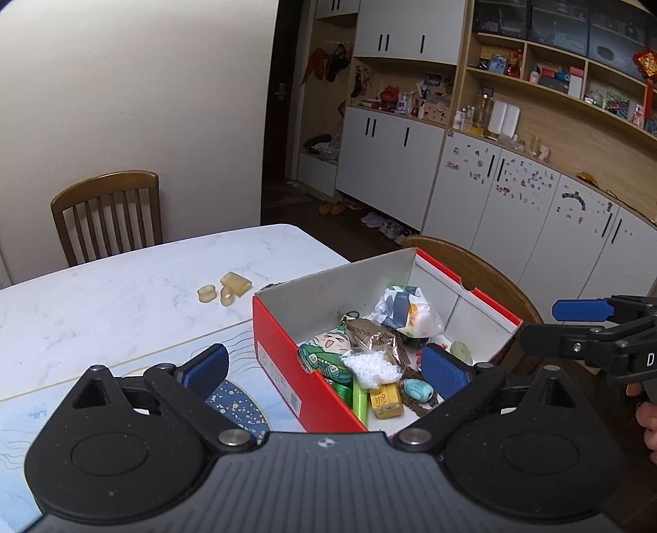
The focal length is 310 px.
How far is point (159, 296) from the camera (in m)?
0.457
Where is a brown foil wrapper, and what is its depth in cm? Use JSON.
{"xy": [370, 330], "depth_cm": 39.6}
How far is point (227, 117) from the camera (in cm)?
114.0
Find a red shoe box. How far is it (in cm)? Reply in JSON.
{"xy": [288, 369], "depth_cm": 30.0}
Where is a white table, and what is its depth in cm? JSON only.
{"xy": [103, 295], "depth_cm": 43.2}
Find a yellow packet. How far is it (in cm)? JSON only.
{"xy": [383, 400], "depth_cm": 31.7}
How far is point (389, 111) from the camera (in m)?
2.333
